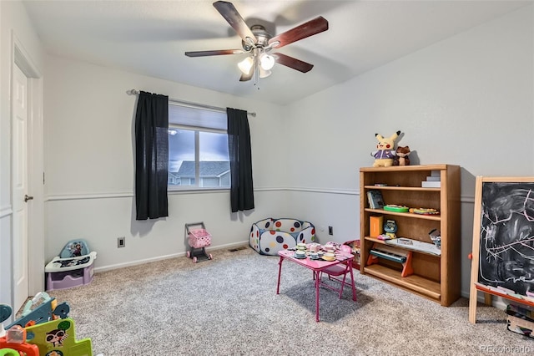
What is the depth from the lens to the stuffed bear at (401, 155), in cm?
249.8
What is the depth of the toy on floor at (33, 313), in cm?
130.9
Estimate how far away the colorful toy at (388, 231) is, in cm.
265.6
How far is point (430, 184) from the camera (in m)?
2.178
